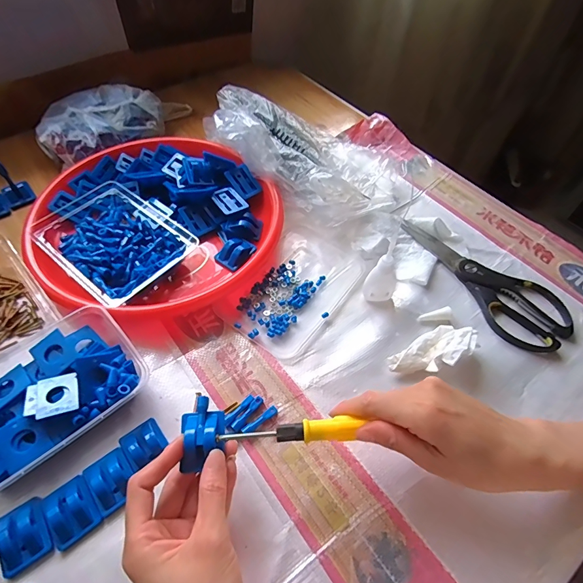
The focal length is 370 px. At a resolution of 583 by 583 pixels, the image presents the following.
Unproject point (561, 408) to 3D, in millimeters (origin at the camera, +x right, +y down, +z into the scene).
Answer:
(268, 116, 371)

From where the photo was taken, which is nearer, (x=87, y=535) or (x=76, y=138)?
(x=87, y=535)

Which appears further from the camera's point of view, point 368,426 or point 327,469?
point 327,469

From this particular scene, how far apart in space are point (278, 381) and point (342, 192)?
0.248 m

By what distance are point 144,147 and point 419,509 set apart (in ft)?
1.814

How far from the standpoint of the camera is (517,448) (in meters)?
0.265

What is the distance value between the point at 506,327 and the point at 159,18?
733 millimetres

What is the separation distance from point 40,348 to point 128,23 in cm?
57.3

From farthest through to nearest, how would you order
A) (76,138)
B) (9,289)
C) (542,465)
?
(76,138), (9,289), (542,465)

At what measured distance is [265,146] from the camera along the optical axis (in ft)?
1.531

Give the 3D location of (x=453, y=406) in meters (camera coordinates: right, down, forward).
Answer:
(0.117, 0.083, 0.270)

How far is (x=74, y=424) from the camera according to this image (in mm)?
319

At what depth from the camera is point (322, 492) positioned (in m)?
0.316

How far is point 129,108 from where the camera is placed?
22.44 inches

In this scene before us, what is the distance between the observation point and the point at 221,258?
0.454m

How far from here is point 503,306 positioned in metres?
0.425

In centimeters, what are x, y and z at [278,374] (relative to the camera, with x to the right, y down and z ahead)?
(-1.3, 8.4, 37.7)

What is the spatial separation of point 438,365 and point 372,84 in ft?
3.320

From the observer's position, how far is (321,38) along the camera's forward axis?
41.25 inches

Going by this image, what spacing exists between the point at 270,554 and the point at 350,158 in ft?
1.511

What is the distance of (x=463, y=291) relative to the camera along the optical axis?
0.447 meters

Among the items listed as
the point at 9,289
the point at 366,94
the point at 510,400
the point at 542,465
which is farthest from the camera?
the point at 366,94

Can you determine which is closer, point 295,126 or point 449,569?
point 449,569
